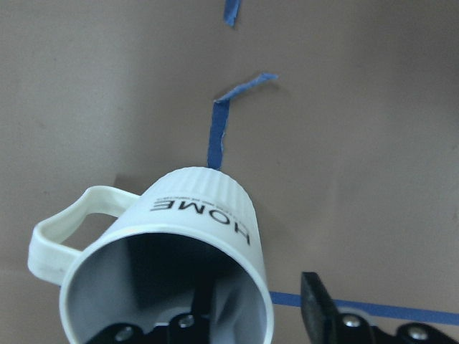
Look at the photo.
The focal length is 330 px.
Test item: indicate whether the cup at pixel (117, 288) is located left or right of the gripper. left
